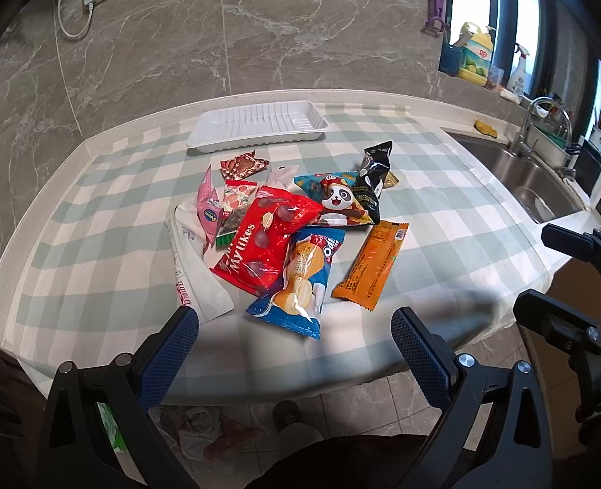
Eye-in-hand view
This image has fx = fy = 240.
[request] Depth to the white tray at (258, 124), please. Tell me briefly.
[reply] Roughly 22.7 inches.
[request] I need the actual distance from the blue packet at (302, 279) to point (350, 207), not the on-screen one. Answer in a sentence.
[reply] My estimate is 4.7 inches.
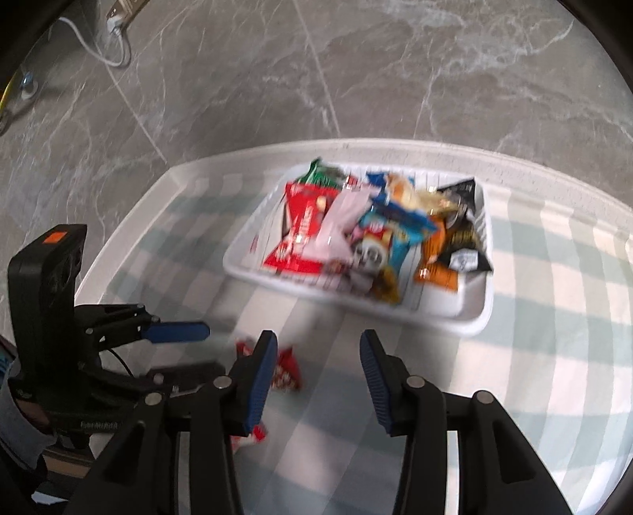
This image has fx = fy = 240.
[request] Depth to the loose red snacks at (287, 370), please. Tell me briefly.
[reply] Roughly 7.3 inches.
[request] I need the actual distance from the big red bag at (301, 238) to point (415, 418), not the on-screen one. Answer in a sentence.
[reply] My estimate is 7.1 inches.
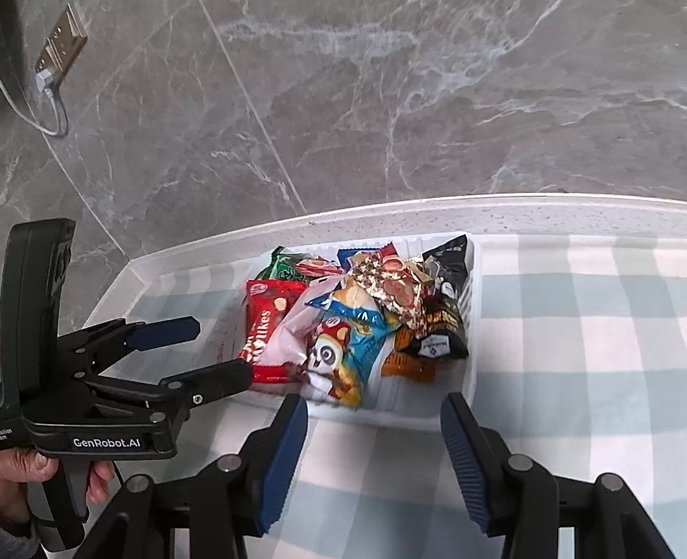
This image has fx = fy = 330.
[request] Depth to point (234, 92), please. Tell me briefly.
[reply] Roughly 11.2 inches.
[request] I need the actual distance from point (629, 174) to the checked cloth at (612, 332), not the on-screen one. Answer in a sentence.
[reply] My estimate is 6.0 inches.
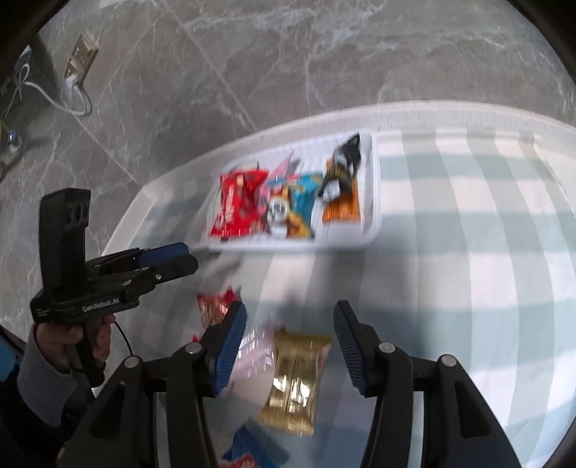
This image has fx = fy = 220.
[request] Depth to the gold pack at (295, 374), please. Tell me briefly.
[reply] Roughly 6.1 inches.
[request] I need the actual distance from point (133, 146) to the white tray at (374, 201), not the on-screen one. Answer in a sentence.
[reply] My estimate is 22.3 inches.
